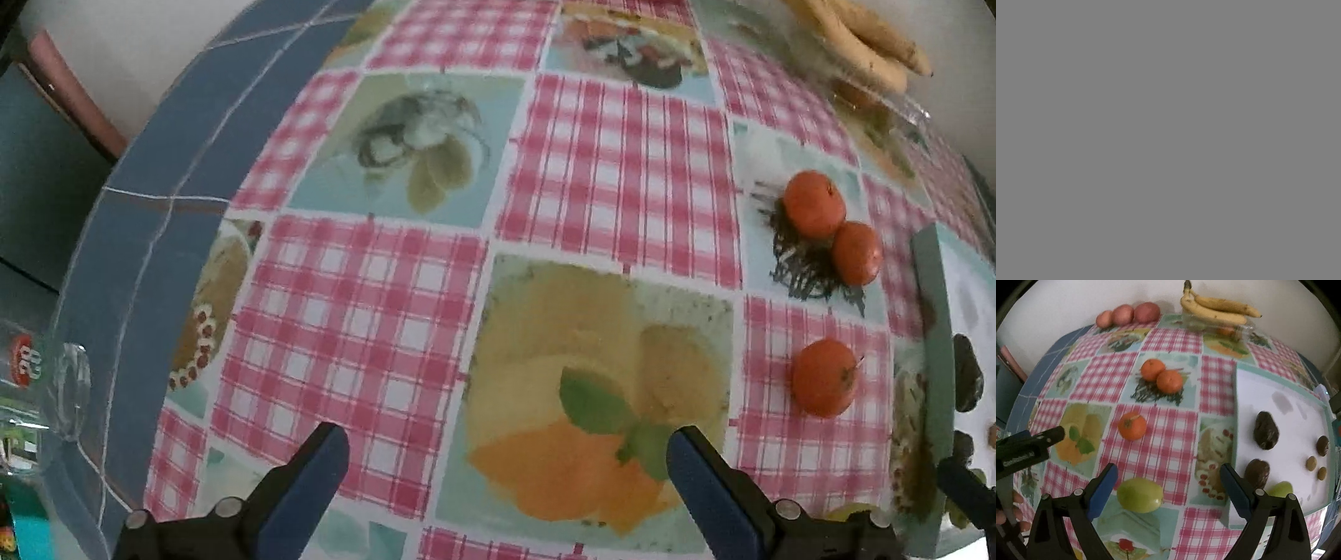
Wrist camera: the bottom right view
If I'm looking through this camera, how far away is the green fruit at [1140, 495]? 11.4 centimetres
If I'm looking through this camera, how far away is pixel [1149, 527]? 12.5 centimetres
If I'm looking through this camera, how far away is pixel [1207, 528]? 12.1 centimetres
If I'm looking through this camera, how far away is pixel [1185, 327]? 27.1 centimetres
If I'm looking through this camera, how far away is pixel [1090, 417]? 18.6 centimetres
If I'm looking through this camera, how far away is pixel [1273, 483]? 12.9 centimetres
